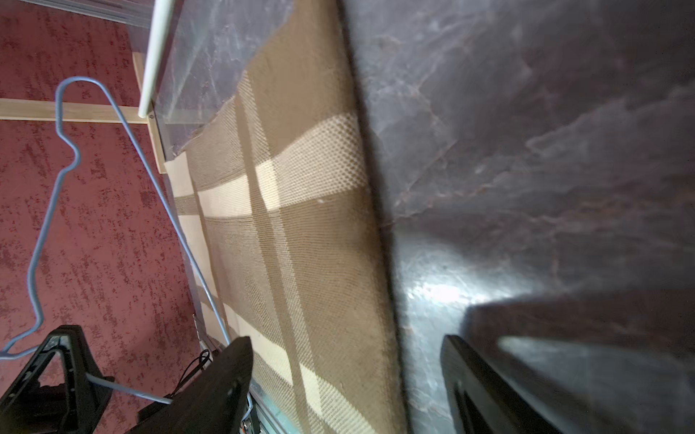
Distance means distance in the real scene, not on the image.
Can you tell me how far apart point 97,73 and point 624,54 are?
2.784ft

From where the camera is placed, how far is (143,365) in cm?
59.6

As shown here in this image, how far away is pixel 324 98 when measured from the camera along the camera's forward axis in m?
0.112

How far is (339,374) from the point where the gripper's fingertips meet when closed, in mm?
73

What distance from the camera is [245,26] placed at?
17.7 cm

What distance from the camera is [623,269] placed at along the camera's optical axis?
0.063 metres

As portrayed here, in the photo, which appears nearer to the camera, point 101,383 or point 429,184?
point 429,184

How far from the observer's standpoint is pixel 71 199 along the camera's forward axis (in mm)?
521

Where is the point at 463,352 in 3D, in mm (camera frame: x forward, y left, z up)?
(84, -41, -45)

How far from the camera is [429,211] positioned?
0.100m

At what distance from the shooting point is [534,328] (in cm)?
8.0

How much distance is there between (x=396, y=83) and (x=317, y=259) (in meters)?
0.096

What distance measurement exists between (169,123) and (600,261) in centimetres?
52.6

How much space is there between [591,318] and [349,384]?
12.3 cm

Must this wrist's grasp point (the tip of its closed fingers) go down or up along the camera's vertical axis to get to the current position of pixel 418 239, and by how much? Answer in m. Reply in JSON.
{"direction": "up", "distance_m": 0.040}

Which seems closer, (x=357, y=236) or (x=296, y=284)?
(x=357, y=236)

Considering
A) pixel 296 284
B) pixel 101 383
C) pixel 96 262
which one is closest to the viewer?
pixel 296 284

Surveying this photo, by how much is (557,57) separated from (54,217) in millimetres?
791

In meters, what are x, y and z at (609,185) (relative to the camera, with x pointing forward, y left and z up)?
(0.062, -0.068, 0.007)

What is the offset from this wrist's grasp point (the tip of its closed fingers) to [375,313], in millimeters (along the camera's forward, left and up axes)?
(24, -15, 5)

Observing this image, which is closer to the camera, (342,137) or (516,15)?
(516,15)

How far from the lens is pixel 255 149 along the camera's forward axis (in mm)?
180

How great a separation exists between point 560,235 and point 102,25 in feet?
2.958

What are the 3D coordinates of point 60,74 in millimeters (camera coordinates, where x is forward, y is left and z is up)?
(520, 605, 277)

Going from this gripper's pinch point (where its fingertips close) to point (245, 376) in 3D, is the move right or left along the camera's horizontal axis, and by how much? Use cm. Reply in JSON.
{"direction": "left", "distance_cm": 3.7}

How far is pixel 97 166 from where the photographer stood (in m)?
0.549

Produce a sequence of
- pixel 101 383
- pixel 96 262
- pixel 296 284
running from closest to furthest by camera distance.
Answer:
pixel 296 284
pixel 101 383
pixel 96 262
